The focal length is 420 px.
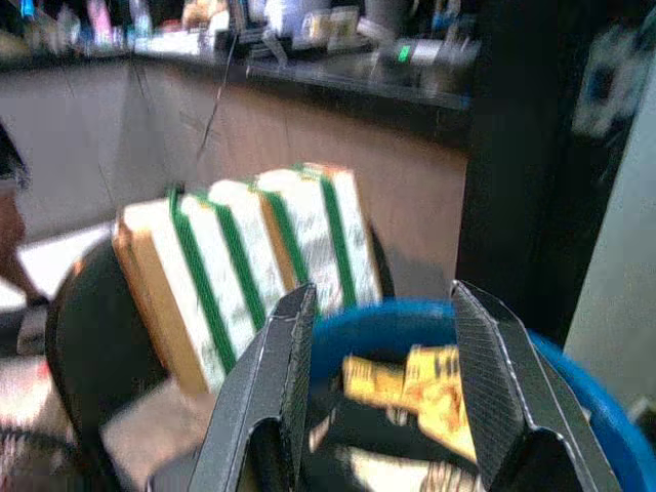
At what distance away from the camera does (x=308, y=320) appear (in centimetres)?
9.4

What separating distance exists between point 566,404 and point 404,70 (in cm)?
56.8

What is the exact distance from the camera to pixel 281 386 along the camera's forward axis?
2.76 inches

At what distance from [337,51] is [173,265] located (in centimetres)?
93.9

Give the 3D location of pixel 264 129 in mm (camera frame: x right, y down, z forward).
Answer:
(-155, -256, 927)

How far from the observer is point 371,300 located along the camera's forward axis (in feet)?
1.53

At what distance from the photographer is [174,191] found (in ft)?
1.35

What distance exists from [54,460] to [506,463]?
1.850 feet

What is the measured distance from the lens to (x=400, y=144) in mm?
590

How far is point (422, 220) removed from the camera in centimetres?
59.9

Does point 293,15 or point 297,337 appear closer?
point 297,337

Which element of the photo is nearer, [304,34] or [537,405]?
[537,405]

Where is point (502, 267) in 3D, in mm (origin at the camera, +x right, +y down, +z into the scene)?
(180, 25, 441)

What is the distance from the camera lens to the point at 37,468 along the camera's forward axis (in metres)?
0.46

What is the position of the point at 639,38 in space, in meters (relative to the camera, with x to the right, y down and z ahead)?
(0.218, -0.147, 0.295)

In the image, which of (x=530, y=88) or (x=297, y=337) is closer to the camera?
(x=297, y=337)

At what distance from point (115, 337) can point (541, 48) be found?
0.48 metres

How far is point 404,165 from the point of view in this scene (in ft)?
1.96

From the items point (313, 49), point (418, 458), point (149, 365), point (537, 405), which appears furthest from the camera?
point (313, 49)

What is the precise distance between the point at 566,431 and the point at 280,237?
0.35 meters

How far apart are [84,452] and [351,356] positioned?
0.29m

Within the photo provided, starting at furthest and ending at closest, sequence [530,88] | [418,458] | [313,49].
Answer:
[313,49], [530,88], [418,458]

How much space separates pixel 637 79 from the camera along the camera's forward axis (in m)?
0.30
